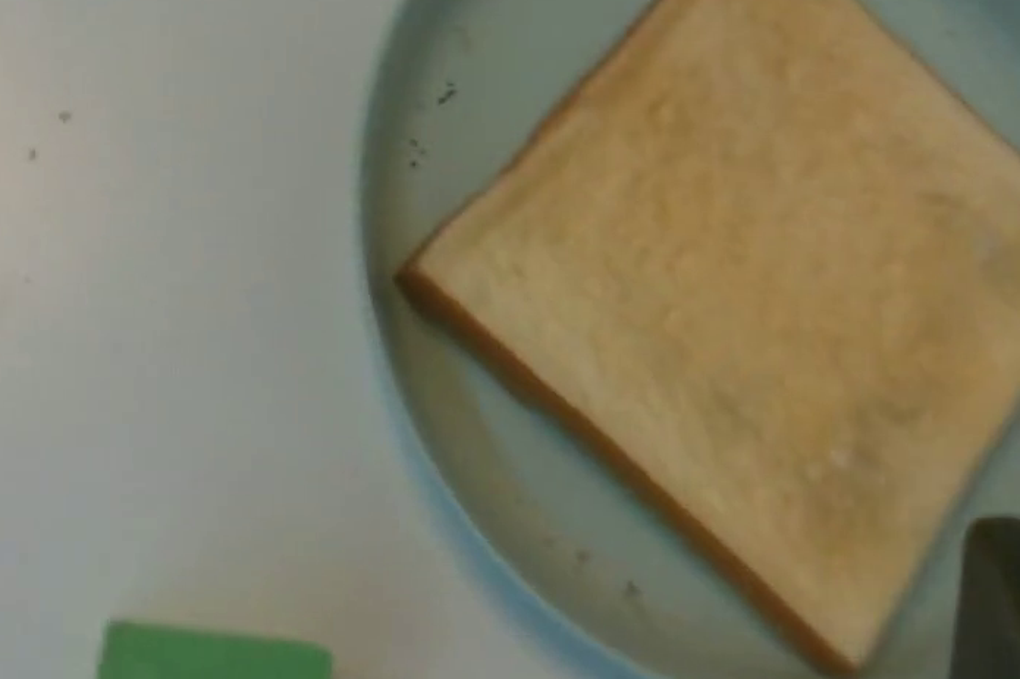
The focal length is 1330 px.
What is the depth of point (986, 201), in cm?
28.5
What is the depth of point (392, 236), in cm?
25.9
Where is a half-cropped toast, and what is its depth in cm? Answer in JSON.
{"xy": [771, 273], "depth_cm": 26.4}
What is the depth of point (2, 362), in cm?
23.6
